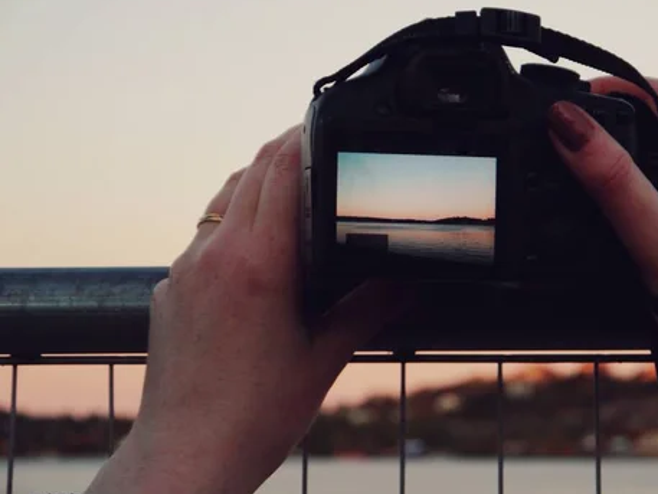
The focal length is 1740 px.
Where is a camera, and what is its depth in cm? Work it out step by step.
Location: (474, 187)
Endpoints: (310, 107), (644, 291)
Size in pixels = √((644 − 310)² + (291 − 107)²) = 381 px
Physical size ≈ 13.8 cm
Depth = focal length × physical size / size in pixels = 1740 × 13.8 / 381 = 63.0 cm
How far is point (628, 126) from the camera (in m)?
0.646
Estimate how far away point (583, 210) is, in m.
0.637
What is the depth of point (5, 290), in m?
0.704
